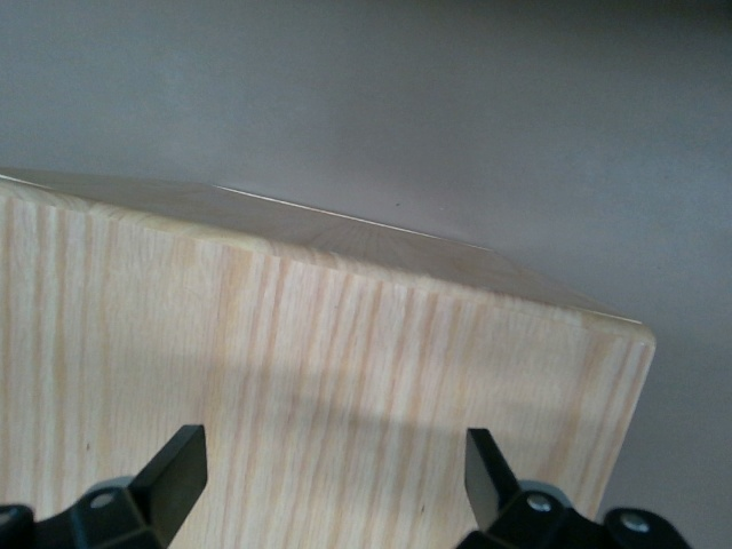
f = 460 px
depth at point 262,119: 396 mm
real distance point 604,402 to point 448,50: 315 mm
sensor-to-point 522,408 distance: 174 mm
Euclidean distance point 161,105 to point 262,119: 90 mm
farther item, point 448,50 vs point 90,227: point 448,50
